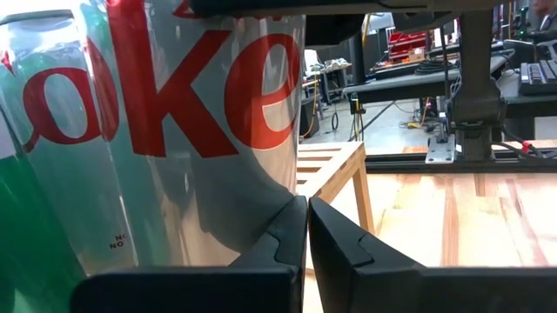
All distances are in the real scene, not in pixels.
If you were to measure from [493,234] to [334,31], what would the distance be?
0.36 meters

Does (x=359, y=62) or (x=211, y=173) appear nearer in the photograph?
(x=211, y=173)

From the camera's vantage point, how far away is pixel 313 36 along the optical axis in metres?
0.14

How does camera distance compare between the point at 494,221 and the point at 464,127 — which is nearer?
the point at 494,221

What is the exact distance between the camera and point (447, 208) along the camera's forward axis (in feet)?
1.42

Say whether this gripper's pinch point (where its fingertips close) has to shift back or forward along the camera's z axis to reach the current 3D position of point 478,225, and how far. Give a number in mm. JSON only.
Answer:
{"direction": "forward", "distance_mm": 268}

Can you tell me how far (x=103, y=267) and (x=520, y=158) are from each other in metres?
0.62

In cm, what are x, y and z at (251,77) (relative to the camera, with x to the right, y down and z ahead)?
(-0.9, -2.4, 8.3)

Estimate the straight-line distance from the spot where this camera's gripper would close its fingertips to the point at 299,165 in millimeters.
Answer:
145

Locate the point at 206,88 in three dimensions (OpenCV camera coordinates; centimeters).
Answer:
(-2.1, -2.0, 8.0)

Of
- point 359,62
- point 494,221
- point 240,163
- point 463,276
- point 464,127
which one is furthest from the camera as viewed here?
point 359,62

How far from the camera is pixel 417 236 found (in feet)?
1.26

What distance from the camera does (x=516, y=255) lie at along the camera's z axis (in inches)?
12.39

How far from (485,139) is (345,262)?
1.894 ft

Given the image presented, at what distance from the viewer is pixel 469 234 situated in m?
0.36

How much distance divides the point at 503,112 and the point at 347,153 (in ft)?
1.28

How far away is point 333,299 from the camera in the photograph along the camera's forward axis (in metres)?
0.07

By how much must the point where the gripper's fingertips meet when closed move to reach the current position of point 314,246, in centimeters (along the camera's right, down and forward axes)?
(0.1, 0.9, -2.1)

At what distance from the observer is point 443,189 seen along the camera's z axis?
1.604 ft

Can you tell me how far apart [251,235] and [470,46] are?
1.641ft

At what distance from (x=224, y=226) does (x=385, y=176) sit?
0.55 m

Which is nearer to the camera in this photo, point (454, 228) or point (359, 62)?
point (454, 228)

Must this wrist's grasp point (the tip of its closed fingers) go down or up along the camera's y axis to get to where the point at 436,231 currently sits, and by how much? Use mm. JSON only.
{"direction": "down", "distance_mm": 81}

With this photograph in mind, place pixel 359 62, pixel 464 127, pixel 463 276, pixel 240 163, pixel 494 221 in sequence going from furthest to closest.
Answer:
pixel 359 62 → pixel 464 127 → pixel 494 221 → pixel 240 163 → pixel 463 276

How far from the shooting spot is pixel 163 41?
2.92 inches

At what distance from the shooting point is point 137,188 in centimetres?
8.9

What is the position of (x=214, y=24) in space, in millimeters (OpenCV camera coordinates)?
(-18, -36, 76)
